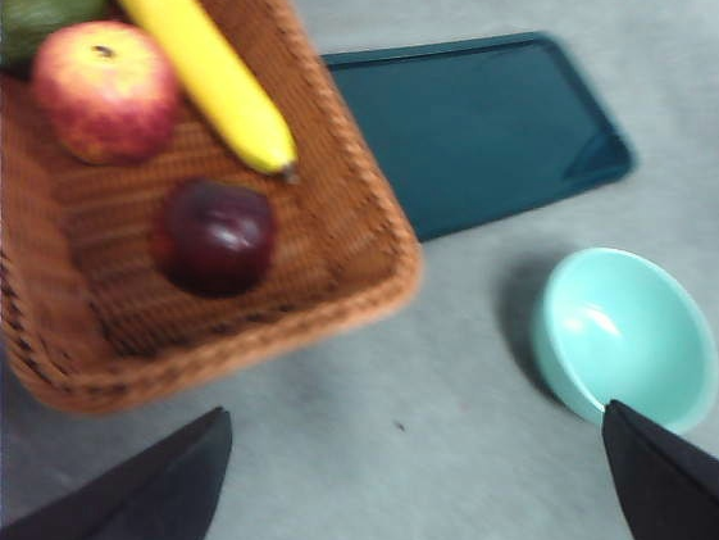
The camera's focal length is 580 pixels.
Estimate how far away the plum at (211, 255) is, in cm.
29.3
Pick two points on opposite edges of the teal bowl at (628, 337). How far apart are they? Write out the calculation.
True size ≈ 12.2 cm
Edge pixels: (529, 328), (715, 349)
Apparent size = sqrt((715 - 529)^2 + (349 - 328)^2) = 187 px
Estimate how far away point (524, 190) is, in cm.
45.8
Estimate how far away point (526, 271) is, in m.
0.429
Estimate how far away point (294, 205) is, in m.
0.371
